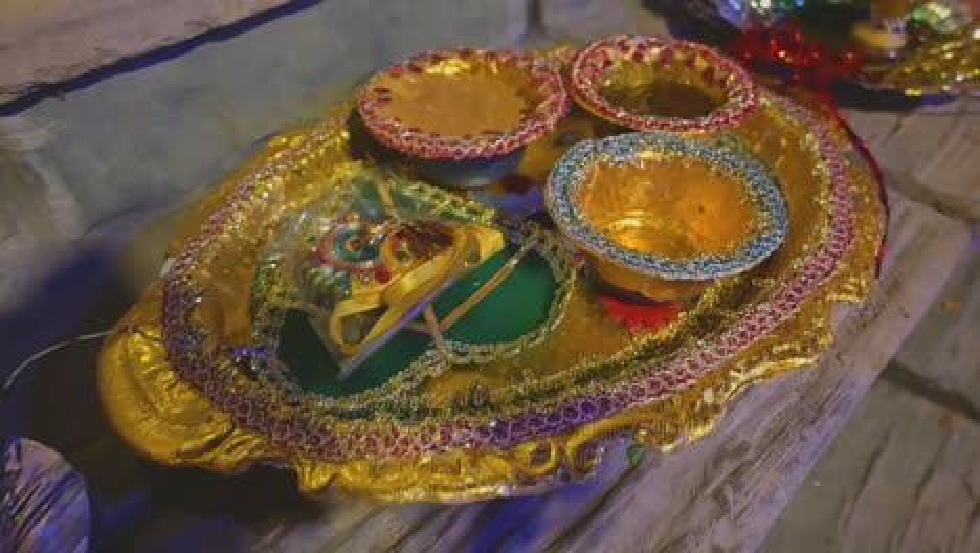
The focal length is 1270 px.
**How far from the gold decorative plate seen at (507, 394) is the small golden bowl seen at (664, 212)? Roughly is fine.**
5 inches

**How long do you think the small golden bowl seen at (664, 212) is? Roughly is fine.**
4 inches

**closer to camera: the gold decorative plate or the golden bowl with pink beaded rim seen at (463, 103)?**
the gold decorative plate

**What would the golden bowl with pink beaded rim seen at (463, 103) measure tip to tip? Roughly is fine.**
4 inches

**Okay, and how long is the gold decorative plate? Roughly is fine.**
12 inches

